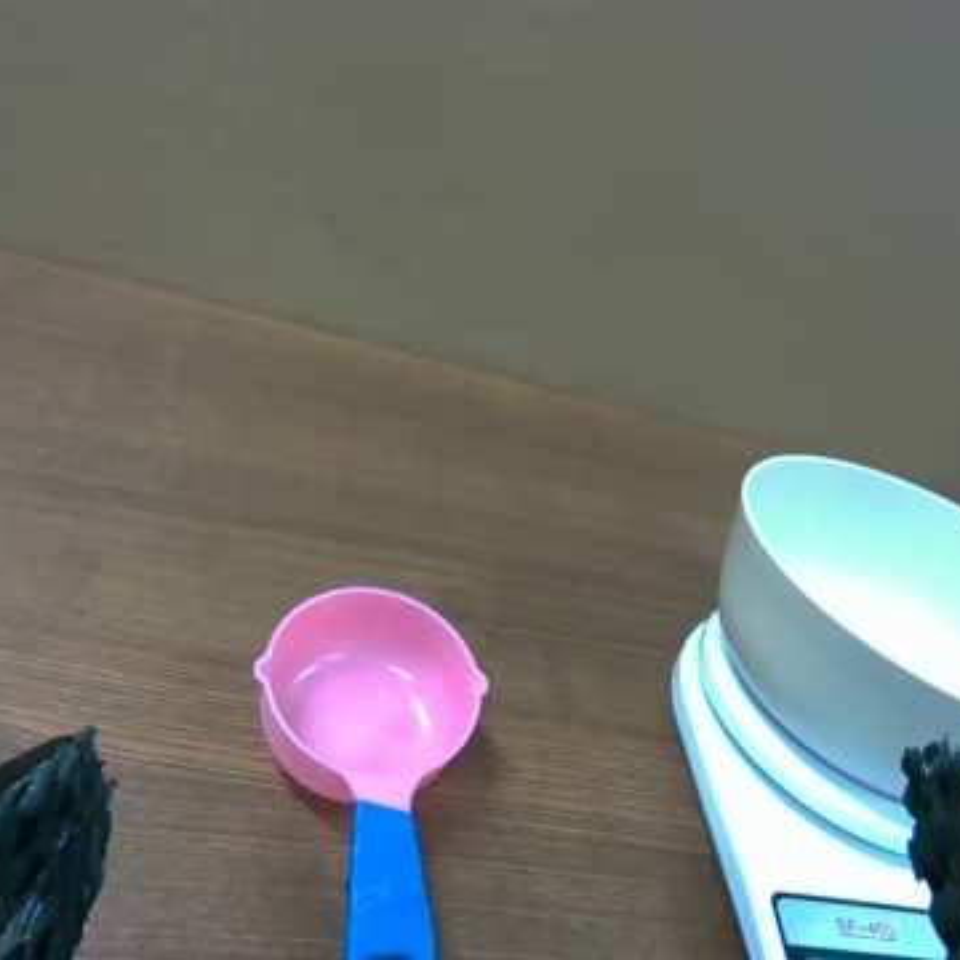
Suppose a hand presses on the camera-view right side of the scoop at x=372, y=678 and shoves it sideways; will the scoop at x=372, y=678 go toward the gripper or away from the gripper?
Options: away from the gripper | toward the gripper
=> away from the gripper
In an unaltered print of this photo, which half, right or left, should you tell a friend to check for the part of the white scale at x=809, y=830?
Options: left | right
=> right
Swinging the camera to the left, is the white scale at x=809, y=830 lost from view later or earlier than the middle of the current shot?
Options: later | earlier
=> earlier
